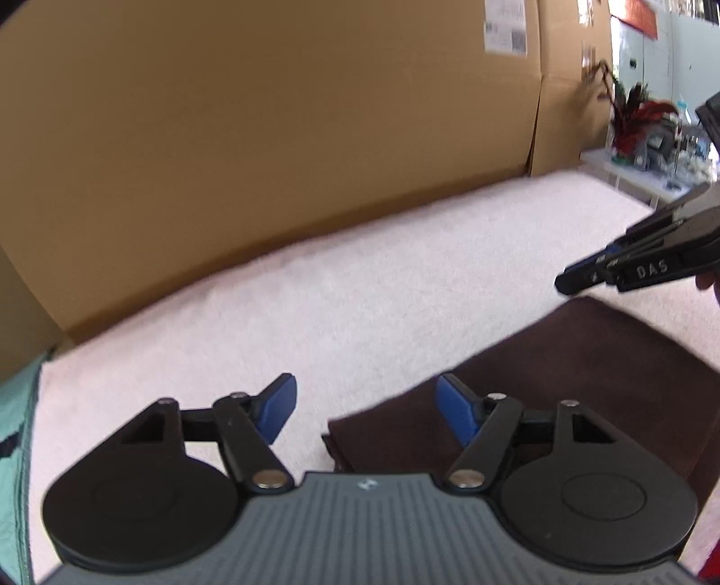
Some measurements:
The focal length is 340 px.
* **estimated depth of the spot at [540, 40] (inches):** 11.1
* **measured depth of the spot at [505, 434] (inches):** 3.1
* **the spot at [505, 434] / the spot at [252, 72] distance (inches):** 11.3
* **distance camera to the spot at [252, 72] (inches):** 8.2
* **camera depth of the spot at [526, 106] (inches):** 13.3
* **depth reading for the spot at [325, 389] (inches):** 7.9
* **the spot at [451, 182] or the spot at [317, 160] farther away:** spot at [451, 182]
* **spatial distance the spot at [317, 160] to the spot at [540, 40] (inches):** 12.8
